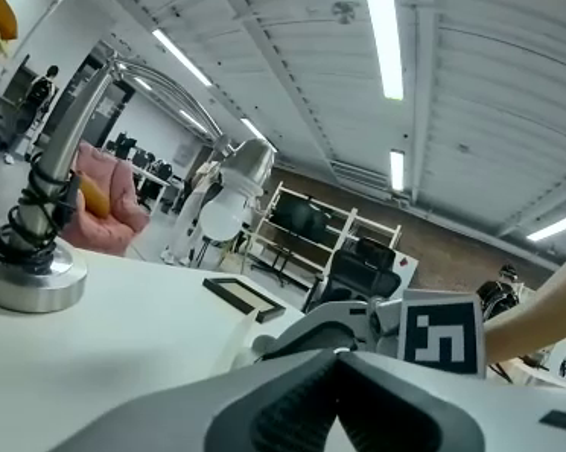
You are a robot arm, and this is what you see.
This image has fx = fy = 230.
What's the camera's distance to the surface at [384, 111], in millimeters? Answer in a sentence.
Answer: The surface at [384, 111] appears at a camera distance of 2583 millimeters.
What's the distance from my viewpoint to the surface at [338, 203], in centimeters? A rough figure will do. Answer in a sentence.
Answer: From the viewpoint of this photo, the surface at [338, 203] is 458 centimeters away.
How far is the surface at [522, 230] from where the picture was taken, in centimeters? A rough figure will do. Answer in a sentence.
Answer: The surface at [522, 230] appears at a camera distance of 262 centimeters.
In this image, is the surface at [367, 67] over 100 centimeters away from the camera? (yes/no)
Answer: yes
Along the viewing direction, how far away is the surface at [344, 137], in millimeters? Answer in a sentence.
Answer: In this image, the depth of the surface at [344, 137] is roughly 3788 millimeters.
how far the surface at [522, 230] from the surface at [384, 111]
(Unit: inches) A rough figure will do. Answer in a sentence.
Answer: The surface at [522, 230] and the surface at [384, 111] sit about 128 inches from each other.
